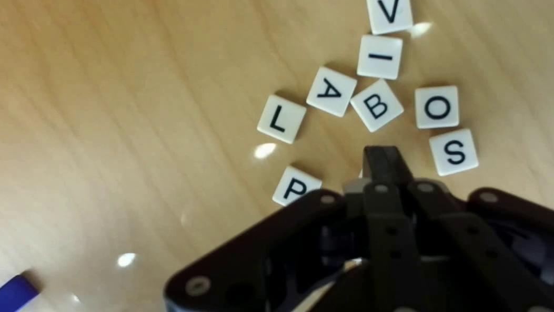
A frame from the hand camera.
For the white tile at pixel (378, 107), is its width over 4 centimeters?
no
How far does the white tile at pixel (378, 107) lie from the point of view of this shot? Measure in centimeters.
17.9 centimeters
